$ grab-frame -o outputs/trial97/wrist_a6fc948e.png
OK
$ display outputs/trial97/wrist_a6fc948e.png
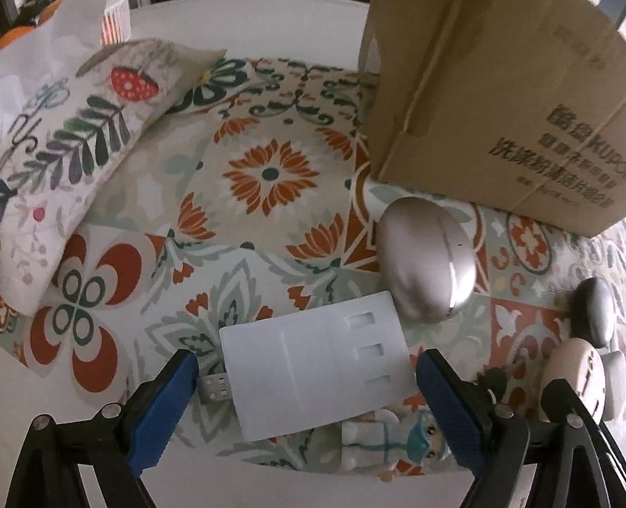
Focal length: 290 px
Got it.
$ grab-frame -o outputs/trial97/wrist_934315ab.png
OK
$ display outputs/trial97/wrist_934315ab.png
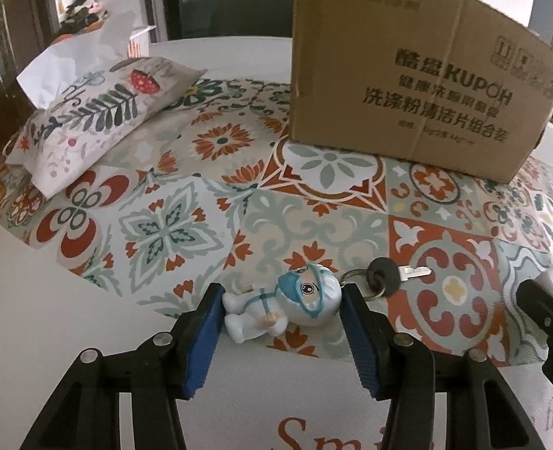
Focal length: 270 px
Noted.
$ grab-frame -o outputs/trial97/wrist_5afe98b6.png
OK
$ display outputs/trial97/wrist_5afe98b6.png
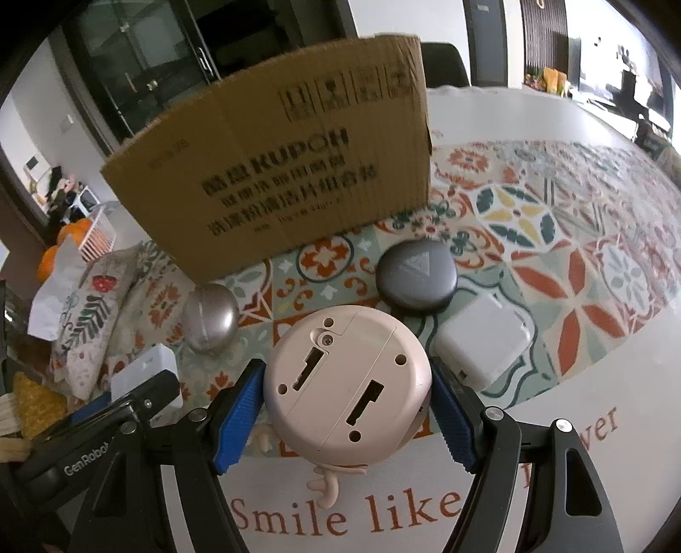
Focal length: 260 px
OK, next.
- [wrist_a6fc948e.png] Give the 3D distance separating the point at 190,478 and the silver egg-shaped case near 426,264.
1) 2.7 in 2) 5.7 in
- 2
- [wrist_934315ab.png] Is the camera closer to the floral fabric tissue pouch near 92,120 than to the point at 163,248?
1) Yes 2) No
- 2
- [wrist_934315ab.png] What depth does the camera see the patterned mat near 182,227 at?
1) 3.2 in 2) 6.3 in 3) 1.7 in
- 2
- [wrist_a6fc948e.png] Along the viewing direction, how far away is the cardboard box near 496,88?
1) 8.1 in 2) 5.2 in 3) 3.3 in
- 3
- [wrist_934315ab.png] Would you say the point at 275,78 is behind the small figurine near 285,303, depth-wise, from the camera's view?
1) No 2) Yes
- 2
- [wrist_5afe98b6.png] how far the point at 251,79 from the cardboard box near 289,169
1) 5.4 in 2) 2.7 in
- 2
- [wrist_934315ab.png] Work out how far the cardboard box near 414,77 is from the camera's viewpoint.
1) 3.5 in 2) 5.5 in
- 2
